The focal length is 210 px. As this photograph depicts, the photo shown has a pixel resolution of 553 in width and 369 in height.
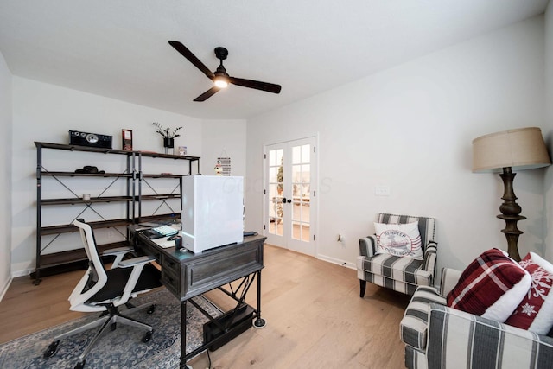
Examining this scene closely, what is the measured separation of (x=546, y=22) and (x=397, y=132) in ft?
4.54

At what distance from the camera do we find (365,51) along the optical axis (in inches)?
93.3

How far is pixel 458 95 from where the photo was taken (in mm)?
2289

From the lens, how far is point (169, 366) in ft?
4.72

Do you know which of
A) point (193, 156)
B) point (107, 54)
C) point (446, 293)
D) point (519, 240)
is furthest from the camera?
point (193, 156)

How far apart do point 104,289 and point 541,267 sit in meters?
2.74

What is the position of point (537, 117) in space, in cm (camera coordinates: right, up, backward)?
(236, 60, -192)

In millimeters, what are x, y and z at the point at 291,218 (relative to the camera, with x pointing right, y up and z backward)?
(281, -626, -3932)

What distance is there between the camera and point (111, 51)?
233 centimetres

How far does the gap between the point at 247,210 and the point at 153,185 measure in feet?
6.34

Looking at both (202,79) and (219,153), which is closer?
(202,79)

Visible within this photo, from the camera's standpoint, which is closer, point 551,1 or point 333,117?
point 551,1

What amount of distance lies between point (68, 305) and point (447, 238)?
4.09 m

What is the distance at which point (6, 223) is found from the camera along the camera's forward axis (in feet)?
8.35

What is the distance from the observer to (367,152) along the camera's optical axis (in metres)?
2.96

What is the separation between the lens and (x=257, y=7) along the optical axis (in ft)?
5.74

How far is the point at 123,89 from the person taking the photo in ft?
10.6

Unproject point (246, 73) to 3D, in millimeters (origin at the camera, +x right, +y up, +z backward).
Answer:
(-391, 1451, -2777)

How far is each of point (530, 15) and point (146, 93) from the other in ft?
15.2

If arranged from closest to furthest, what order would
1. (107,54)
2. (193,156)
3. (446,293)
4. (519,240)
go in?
(446,293) → (519,240) → (107,54) → (193,156)

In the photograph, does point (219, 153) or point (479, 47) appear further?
point (219, 153)

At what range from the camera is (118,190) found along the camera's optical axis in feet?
12.0

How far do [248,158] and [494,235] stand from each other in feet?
13.2
